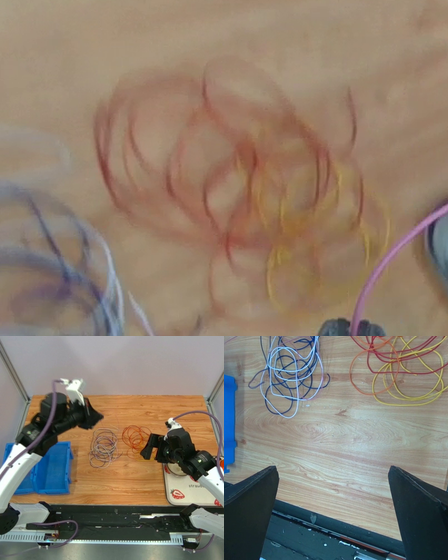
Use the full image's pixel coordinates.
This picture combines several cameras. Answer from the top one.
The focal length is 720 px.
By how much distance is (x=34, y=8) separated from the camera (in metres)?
0.599

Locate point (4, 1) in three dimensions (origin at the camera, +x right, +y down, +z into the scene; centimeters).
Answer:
(-15.9, -12.2, 59.5)

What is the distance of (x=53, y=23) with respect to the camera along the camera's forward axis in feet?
1.960

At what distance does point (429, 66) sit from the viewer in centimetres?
68.2

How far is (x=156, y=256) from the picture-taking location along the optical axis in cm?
53.8

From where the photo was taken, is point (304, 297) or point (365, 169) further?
point (365, 169)

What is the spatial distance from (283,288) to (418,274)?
12.2 centimetres

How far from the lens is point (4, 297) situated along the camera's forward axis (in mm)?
501

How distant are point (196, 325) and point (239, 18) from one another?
0.272 meters

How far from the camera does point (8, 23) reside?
58.7 centimetres

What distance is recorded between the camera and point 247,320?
1.749ft

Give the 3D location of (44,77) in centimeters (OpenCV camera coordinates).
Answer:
(-12.8, -6.5, 57.7)

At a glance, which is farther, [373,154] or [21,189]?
[373,154]

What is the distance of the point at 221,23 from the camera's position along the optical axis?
0.639 meters

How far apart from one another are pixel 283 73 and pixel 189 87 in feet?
0.276

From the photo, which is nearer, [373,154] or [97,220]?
[97,220]

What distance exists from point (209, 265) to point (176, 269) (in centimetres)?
2.5

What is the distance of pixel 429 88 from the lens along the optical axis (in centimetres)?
67.1

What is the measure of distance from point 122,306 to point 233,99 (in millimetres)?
196

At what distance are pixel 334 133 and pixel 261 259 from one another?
5.41 inches

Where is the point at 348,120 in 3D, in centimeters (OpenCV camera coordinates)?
(11.0, -4.1, 63.1)
